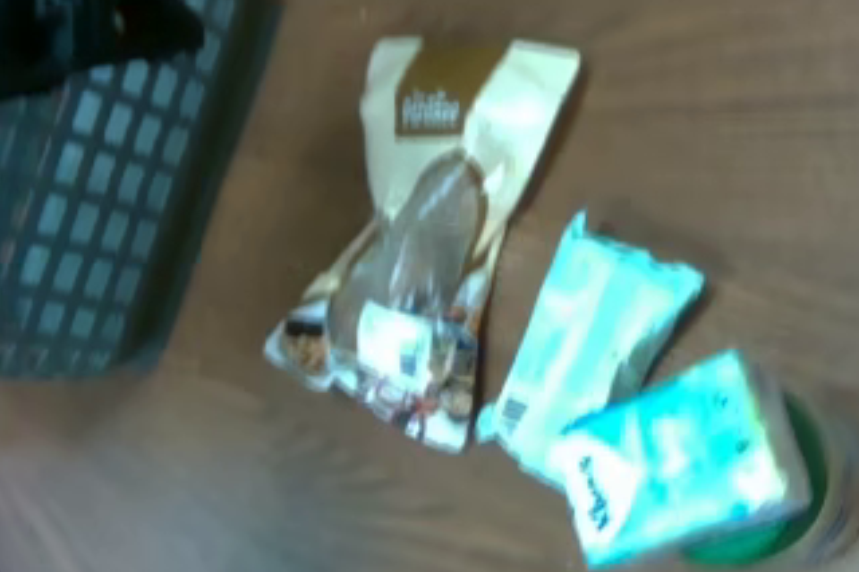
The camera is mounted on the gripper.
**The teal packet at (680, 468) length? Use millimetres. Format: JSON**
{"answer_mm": 77}

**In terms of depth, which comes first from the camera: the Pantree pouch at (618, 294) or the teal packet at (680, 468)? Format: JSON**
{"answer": "teal packet"}

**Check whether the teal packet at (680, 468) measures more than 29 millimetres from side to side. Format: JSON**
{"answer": true}

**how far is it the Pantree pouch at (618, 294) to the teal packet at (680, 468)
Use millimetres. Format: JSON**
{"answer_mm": 139}

